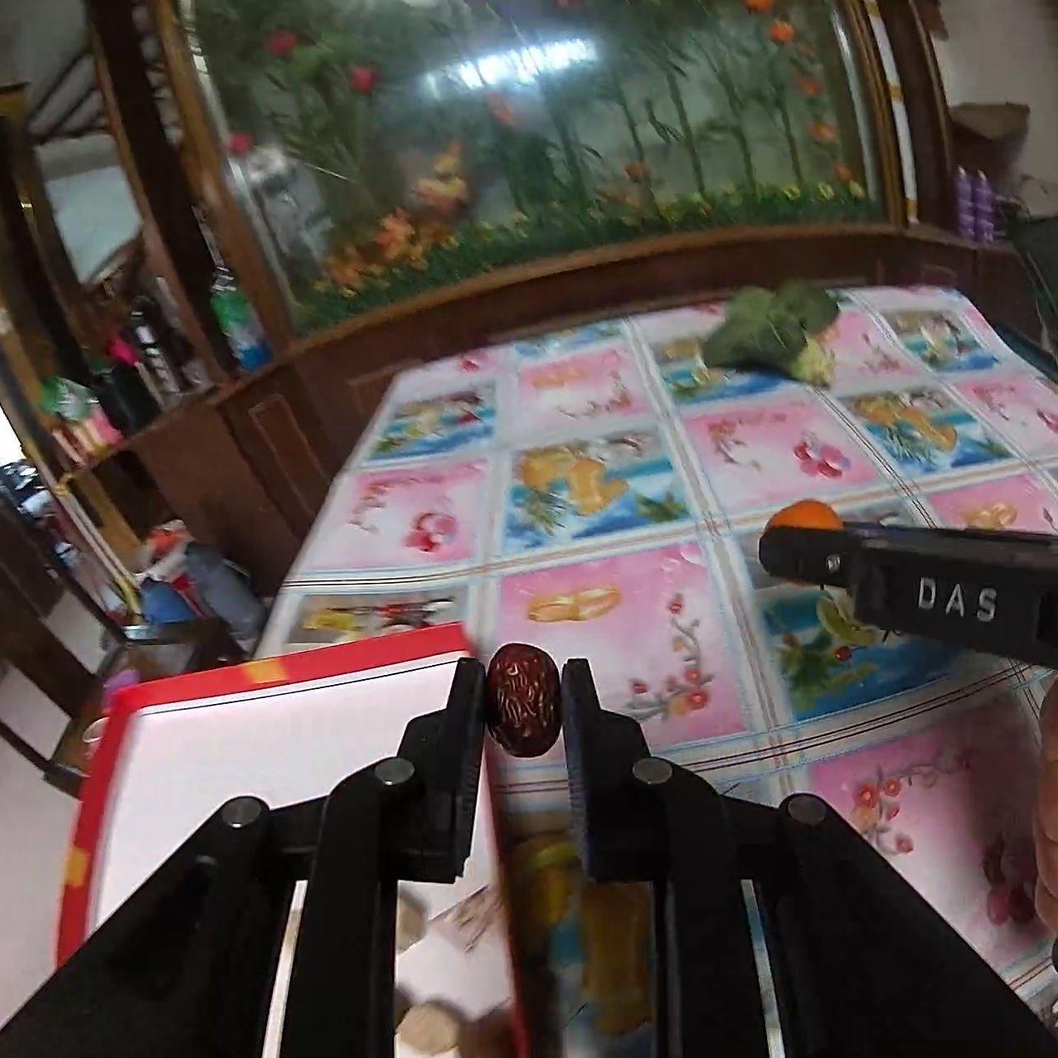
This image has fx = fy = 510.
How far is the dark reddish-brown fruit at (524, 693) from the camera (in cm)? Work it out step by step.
Actual span ≈ 2.7 cm
Edges: (524, 644), (524, 757)
Apparent span = 757 − 644 = 113 px
Distance = focal length × actual span ÷ apparent span = 510 × 2.7 ÷ 113 = 12.2 cm
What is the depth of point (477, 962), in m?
0.15
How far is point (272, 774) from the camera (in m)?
0.23
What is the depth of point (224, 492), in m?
1.39
